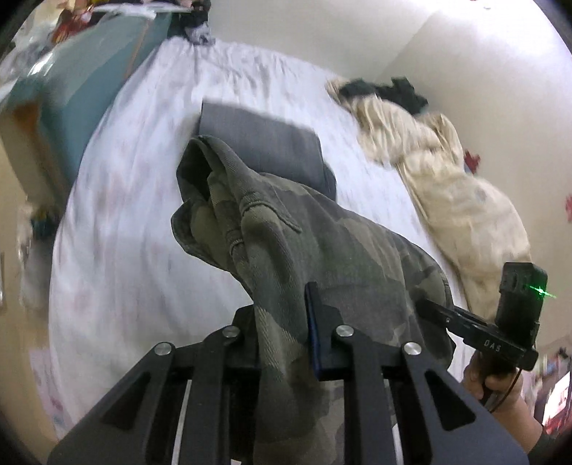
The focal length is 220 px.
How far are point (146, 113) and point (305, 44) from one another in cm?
126.1

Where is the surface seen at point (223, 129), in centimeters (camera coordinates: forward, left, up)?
(37.8, 11.6, 19.3)

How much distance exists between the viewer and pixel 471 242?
1.806ft

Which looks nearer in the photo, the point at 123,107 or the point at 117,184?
the point at 117,184

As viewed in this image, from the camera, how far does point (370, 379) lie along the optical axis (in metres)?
0.05

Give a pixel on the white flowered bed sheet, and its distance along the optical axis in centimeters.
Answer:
[140,252], 27.1 centimeters

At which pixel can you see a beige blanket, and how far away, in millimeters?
(449,194), 615 millimeters

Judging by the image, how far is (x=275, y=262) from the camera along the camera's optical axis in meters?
0.10

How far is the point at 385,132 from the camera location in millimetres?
786

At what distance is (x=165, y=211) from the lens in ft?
1.04

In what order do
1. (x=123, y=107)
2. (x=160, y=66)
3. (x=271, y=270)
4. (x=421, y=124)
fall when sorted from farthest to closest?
(x=421, y=124) → (x=160, y=66) → (x=123, y=107) → (x=271, y=270)

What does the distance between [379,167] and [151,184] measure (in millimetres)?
712

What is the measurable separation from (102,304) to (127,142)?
0.28 meters

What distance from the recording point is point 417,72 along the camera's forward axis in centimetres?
106.4

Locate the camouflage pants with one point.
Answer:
(321,245)

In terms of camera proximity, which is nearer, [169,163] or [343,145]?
[169,163]

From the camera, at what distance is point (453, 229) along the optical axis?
1.977 ft

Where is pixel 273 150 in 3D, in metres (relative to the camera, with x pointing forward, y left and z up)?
(0.421, 0.025, 0.162)

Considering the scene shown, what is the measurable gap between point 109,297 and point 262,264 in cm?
26.6

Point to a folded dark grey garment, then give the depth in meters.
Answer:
(259, 143), 0.411 meters

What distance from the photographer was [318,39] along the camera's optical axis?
3.436 feet
